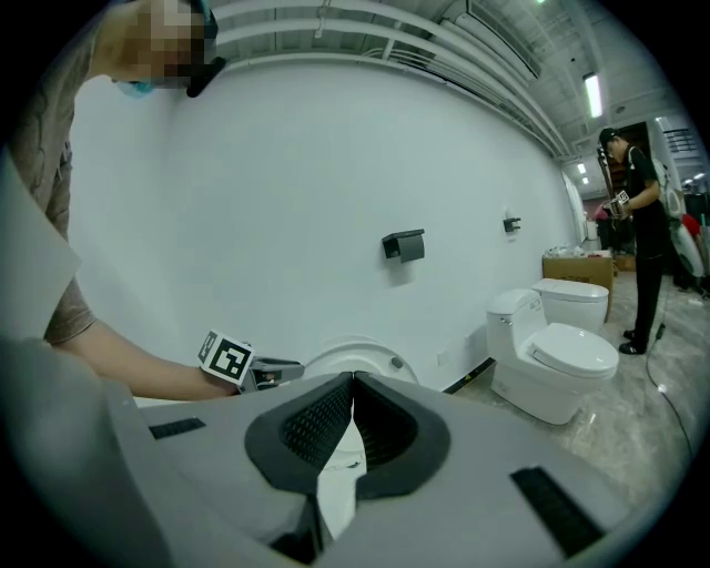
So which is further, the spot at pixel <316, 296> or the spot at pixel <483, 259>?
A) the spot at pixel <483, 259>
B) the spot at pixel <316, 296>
A
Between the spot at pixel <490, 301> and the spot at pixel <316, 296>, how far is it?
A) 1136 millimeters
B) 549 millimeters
A
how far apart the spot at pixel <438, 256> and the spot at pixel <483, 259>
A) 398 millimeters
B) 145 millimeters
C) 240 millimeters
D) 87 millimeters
A
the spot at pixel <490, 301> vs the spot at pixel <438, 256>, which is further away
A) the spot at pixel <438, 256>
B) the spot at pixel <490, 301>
B
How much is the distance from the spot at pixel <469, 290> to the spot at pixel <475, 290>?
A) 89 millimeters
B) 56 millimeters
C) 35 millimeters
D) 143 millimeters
B
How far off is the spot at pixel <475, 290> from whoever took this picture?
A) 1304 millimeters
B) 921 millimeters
B
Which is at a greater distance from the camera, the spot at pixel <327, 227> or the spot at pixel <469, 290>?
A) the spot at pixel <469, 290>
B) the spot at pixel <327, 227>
A
